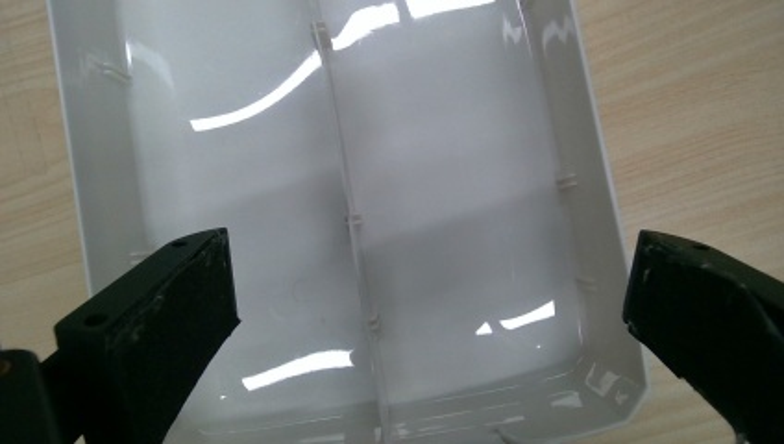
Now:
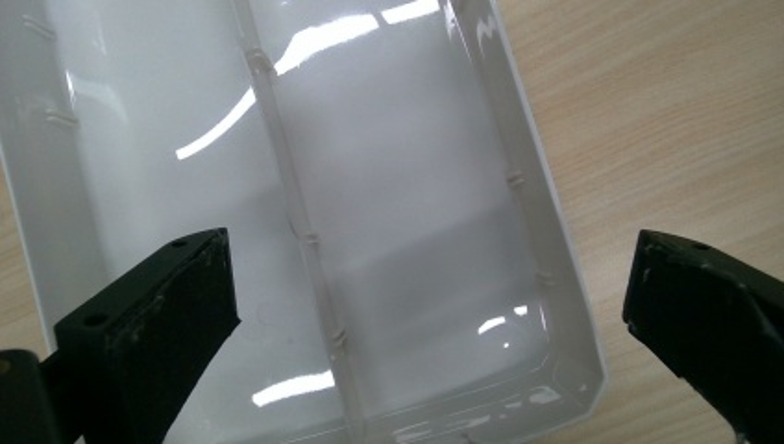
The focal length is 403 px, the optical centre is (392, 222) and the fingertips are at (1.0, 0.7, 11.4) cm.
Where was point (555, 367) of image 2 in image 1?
[589, 373]
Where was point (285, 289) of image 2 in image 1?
[323, 268]
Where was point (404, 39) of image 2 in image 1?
[465, 27]
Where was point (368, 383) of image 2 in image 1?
[397, 370]
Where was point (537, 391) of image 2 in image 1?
[570, 394]
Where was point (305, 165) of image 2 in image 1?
[356, 145]
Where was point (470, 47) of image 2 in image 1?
[533, 42]
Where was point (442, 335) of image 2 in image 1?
[474, 330]
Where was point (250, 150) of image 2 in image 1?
[301, 125]
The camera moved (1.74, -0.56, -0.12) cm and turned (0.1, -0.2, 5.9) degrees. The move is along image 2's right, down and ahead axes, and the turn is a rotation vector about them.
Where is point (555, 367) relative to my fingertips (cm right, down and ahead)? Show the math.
In image 1: (589, 373)
Lens distortion: small
With the camera's turn undone = (589, 373) rotated by (-0.1, 0.2, -5.9) degrees = (605, 353)
Disparity in x = 605 − 555 = 50 px
Pixels from centre = 605 − 392 = 213 px
Depth = (focal length × move right − pixels from centre × move ahead) / disparity = (403 × 1.74 − 213 × (-0.12)) / 50 = (701.22 − (-25.56)) / 50 = 726.78 / 50 = 14.5 cm
Right of the camera = (x − centre x) × depth / focal length = (555 − 392) × 14.5 / 403 = 5.9 cm
Down from the camera = (y − centre y) × depth / focal length = (367 − 222) × 14.5 / 403 = 5.2 cm
Offset = (right, down, depth) − fingertips = (5.9, 5.2, 14.5) − (1.0, 0.7, 11.4) = (4.9, 4.5, 3.1) cm
Between the fingers? no
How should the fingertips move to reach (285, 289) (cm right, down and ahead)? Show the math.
In image 1: (323, 268)
Lens distortion: small
With the camera's turn undone = (323, 268) rotated by (-0.1, 0.2, -5.9) degrees = (330, 275)
Disparity in x = 330 − 285 = 45 px
Pixels from centre = 330 − 392 = -62 px
Depth = (focal length × move right − pixels from centre × move ahead) / disparity = (403 × 1.74 − (-62) × (-0.12)) / 45 = (701.22 − 7.44) / 45 = 693.78 / 45 = 15.4 cm
Right of the camera = (x − centre x) × depth / focal length = (285 − 392) × 15.4 / 403 = -4.1 cm
Down from the camera = (y − centre y) × depth / focal length = (289 − 222) × 15.4 / 403 = 2.6 cm
Offset = (right, down, depth) − fingertips = (-4.1, 2.6, 15.4) − (1.0, 0.7, 11.4) = (-5.1, 1.9, 4.0) cm
Between the fingers? no
